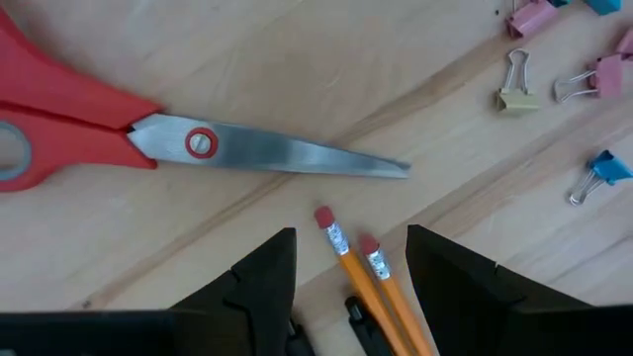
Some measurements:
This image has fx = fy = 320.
Question: distance from camera to the red-handled steel scissors at x=148, y=138?
Answer: approximately 0.116 m

Question: Along the viewing direction, how far away is point x=365, y=76?
Answer: approximately 0.123 m

Question: How far away does point x=358, y=102 sit from the point where this was shot?
Answer: approximately 0.126 m

